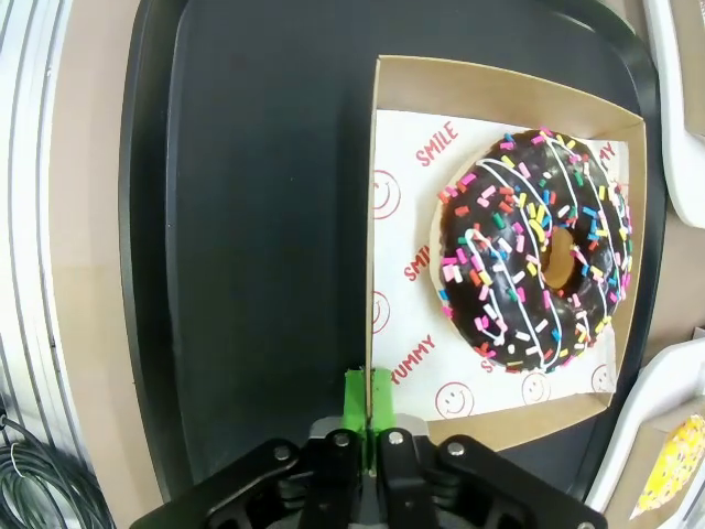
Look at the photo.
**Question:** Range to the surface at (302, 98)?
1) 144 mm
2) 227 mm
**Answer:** 1

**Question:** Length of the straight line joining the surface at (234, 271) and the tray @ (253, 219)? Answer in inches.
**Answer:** 0.9 in

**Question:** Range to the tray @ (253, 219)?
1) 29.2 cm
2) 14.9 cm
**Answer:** 2

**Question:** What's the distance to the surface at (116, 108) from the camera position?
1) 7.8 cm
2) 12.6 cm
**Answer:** 2

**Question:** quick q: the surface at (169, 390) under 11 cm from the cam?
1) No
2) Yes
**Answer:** 1

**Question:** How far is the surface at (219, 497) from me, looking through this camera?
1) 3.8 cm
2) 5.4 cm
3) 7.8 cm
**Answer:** 3

